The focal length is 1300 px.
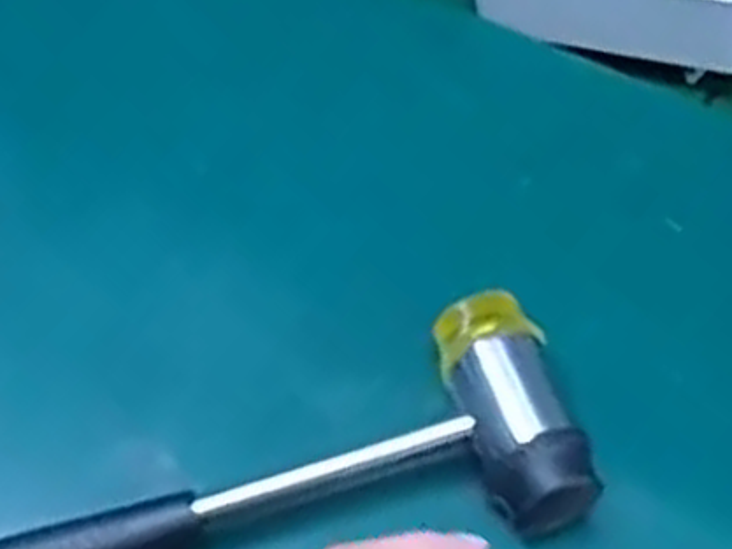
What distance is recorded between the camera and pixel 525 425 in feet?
1.32

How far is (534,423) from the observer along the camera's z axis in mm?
404

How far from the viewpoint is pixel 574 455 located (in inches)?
15.79

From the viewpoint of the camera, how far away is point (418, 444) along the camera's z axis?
16.44 inches

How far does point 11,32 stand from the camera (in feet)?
1.88

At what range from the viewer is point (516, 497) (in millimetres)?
397

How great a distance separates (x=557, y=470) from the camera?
395 mm

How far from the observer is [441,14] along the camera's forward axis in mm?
561

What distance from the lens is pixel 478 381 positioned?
1.366 ft
